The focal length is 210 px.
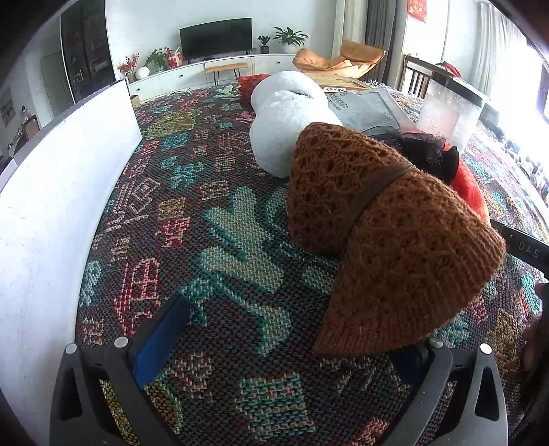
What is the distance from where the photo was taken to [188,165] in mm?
191

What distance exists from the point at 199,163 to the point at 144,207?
70mm

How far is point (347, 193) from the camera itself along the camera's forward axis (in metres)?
0.081

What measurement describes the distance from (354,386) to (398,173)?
0.339 feet

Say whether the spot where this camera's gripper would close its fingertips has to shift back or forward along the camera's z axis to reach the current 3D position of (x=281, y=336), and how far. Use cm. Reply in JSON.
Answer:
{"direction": "back", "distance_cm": 2.8}

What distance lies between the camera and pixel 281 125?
124 millimetres

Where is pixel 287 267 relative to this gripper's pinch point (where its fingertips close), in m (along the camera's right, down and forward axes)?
(0.006, -0.016, -0.003)

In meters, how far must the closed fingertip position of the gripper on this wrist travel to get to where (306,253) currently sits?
0.030

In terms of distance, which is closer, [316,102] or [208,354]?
[208,354]

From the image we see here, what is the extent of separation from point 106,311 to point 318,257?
0.151 meters

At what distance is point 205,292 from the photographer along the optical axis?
11.6 centimetres

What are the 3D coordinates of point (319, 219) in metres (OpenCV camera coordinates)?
(0.020, -0.008, 0.100)

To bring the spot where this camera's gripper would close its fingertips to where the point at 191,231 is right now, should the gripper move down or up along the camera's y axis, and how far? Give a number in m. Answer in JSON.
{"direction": "up", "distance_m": 0.038}

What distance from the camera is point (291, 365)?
9.3 centimetres

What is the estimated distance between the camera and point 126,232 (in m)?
0.142

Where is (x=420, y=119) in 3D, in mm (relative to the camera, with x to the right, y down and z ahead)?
(207, -169, 218)

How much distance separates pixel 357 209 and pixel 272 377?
89 millimetres

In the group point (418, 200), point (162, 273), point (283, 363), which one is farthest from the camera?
point (162, 273)

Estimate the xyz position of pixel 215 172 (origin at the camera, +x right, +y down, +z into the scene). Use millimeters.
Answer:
(-57, -58, 183)

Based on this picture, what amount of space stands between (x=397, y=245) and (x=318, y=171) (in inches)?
1.93

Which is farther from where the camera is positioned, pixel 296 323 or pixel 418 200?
pixel 296 323

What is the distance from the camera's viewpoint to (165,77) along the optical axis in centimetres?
178.2

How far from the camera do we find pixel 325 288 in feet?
0.393

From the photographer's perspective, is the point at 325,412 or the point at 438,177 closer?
the point at 325,412

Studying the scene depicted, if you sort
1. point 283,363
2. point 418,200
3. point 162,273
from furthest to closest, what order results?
1. point 162,273
2. point 283,363
3. point 418,200

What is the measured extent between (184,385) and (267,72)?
2887 millimetres

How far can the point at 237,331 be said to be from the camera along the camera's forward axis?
0.104 m
